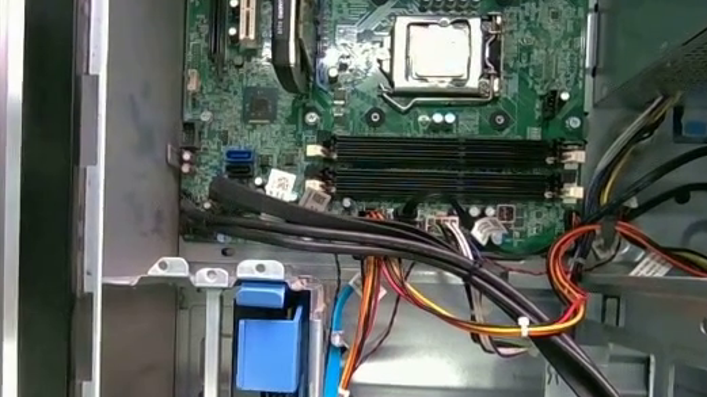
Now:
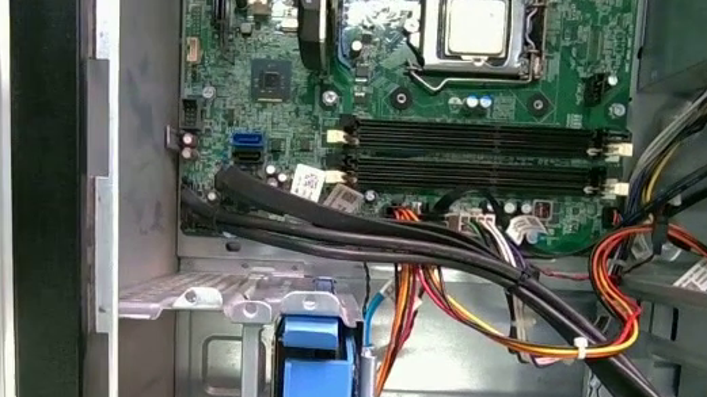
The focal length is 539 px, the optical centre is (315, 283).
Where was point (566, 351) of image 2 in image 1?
[511, 329]
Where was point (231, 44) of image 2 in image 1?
[225, 74]
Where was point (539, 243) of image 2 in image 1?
[504, 244]
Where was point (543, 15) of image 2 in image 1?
[500, 41]
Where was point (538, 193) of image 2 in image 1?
[501, 198]
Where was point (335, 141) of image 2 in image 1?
[314, 154]
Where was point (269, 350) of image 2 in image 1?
[230, 314]
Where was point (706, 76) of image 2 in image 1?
[650, 89]
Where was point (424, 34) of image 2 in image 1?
[393, 61]
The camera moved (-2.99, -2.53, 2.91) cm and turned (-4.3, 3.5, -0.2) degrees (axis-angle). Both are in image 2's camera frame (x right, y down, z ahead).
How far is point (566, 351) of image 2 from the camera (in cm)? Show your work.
Match in image 1: (511, 329)
Lens distortion: small
Without the rotation = (511, 329) rotated by (4.3, -3.5, 0.2) degrees = (474, 289)
Parallax in x = 474 − 566 = -92 px
Pixels from centre = 474 − 315 = 159 px
Depth = (focal length × move right − pixels from centre × move ahead) ÷ parallax = (539 × (-2.99) − 159 × 2.91) ÷ (-92) = (-1611.61 − 462.69) ÷ (-92) = -2074.3 ÷ (-92) = 22.5 cm
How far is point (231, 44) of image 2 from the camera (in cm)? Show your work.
Match in image 1: (225, 74)
Lens distortion: small
Without the rotation = (225, 74) rotated by (4.3, -3.5, 0.2) degrees = (188, 23)
Parallax in x = 188 − 231 = -43 px
Pixels from centre = 188 − 315 = -127 px
Depth = (focal length × move right − pixels from centre × move ahead) ÷ parallax = (539 × (-2.99) − (-127) × 2.91) ÷ (-43) = (-1611.61 − (-369.57)) ÷ (-43) = -1242.04 ÷ (-43) = 28.9 cm
